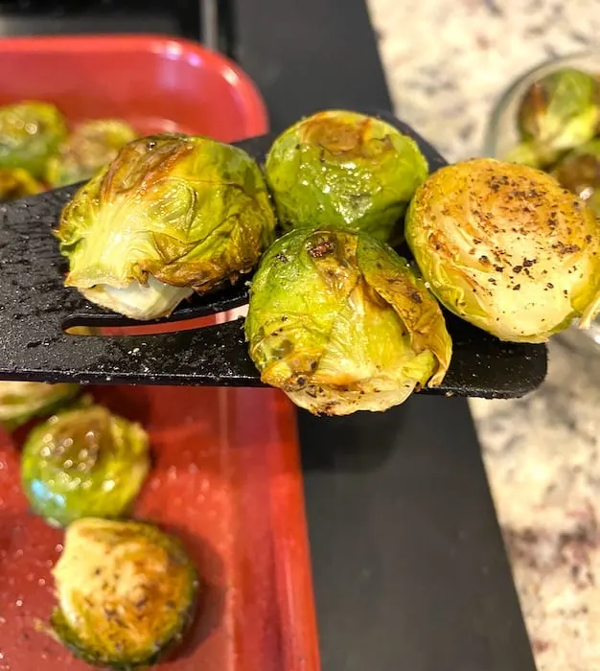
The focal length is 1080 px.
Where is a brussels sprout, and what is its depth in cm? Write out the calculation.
Position in the image: (165, 223)
Endpoints: (65, 281), (263, 181)
Size in pixels = √((263 - 65)² + (281 - 181)²) = 222 px
Physical size ≈ 3.6 cm
Depth = focal length · physical size / size in pixels = 1080 · 3.6 / 222 = 17.5 cm
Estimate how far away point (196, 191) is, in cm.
17.4
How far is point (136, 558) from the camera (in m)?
0.209
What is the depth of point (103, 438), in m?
0.225
